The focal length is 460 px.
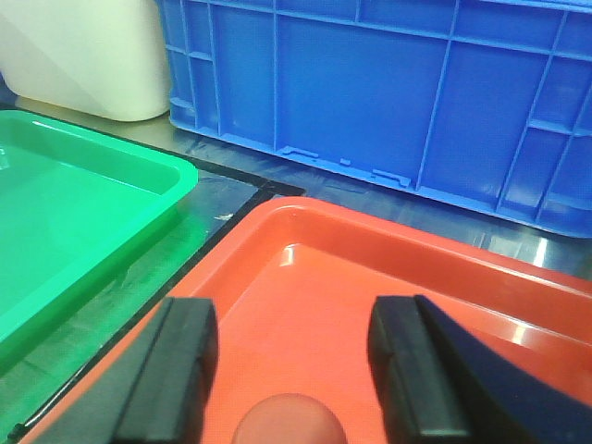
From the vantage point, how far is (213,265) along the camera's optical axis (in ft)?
0.914

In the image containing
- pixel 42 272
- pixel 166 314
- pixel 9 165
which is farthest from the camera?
pixel 9 165

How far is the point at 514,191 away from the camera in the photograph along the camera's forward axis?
34.9 cm

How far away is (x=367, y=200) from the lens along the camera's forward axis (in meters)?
0.388

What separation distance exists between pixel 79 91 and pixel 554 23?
43.8 cm

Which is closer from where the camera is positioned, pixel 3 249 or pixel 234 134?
pixel 3 249

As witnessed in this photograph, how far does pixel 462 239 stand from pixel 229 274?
0.587ft

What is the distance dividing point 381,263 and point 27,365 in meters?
0.221

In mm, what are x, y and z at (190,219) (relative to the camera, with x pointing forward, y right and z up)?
(366, -85, -10)

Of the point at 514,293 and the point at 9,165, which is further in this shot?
the point at 9,165

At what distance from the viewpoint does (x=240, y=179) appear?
1.354 ft

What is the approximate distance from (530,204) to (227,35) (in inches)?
11.17

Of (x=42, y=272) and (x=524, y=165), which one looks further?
(x=524, y=165)

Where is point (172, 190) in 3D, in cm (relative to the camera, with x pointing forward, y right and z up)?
(34.3, -9.3, 1.3)

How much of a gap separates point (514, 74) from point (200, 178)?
26.5 cm

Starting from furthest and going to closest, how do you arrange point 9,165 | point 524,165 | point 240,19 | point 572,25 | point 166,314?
point 9,165 > point 240,19 > point 524,165 > point 572,25 > point 166,314

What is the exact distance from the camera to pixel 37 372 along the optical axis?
0.826 ft

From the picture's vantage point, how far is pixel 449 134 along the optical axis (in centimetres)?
35.1

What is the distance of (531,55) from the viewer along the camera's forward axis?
0.974 feet

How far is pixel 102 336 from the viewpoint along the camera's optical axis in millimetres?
272

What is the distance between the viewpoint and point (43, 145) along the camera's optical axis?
16.85 inches

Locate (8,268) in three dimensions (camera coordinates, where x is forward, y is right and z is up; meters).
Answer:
(0.313, -0.196, -0.042)

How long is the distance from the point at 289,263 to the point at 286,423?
17.3cm
